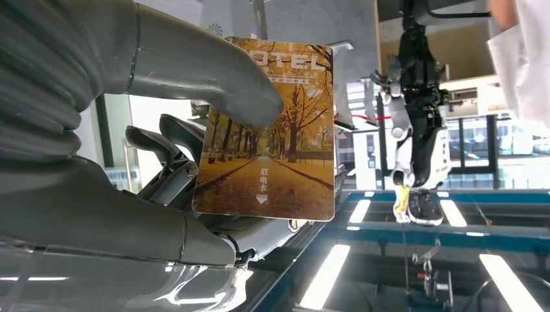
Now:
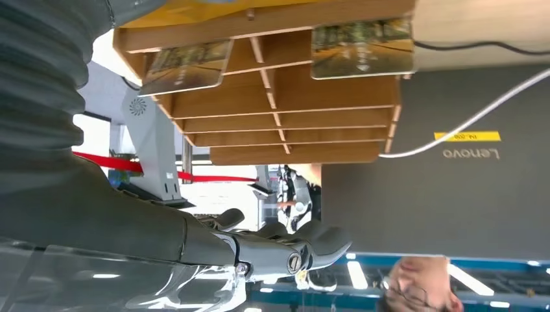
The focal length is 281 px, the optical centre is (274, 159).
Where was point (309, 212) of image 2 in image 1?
[409, 139]
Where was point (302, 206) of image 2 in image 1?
[401, 132]
